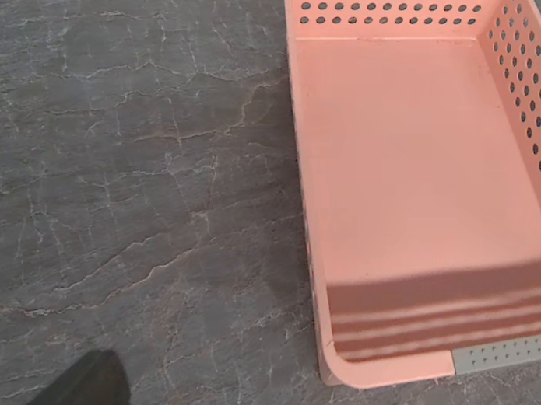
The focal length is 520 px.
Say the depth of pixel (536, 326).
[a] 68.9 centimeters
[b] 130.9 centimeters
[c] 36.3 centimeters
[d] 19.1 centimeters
[c]
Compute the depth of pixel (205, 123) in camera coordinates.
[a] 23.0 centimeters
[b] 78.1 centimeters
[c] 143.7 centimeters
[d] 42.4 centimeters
[d]
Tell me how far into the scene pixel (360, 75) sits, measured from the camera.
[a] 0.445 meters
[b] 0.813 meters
[a]
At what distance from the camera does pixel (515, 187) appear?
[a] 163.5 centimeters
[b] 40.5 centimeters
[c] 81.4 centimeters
[b]
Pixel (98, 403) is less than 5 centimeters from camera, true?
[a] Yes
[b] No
[b]
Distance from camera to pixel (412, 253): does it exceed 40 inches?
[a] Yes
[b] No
[b]
